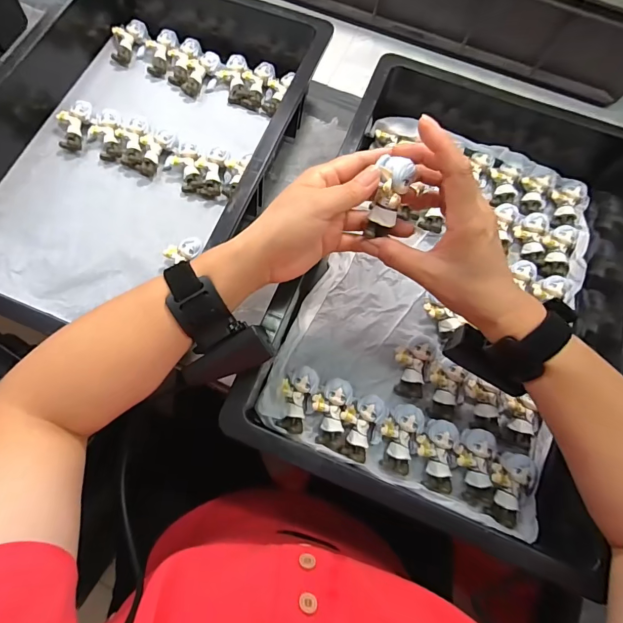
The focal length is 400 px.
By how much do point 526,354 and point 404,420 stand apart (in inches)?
4.94

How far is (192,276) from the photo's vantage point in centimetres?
26.5

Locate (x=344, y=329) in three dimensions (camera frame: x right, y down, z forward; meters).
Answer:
(0.032, 0.018, 0.418)

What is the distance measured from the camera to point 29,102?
427 mm

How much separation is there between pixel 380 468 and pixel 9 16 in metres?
0.673

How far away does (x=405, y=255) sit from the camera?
0.304 meters

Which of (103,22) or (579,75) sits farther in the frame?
(579,75)

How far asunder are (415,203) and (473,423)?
0.218 m

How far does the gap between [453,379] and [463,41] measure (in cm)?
45.1

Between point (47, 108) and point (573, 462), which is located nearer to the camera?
point (573, 462)

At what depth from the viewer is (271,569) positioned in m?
0.263

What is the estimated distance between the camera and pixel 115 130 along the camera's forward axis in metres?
0.428

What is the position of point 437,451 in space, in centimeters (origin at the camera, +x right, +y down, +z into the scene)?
(11.2, 12.6, 37.5)

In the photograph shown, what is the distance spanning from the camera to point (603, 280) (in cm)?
44.8

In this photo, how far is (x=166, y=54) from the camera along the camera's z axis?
1.553ft

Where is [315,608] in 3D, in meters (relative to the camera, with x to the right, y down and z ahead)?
(0.001, 0.180, 0.247)

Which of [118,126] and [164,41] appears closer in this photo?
[118,126]

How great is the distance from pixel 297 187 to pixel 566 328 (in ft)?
0.720

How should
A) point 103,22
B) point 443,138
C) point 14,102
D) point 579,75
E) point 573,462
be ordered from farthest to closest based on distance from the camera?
point 579,75 → point 103,22 → point 14,102 → point 573,462 → point 443,138

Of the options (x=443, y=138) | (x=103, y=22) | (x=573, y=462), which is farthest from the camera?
(x=103, y=22)

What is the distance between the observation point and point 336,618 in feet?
0.795

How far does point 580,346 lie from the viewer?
0.986ft

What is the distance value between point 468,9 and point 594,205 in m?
0.289
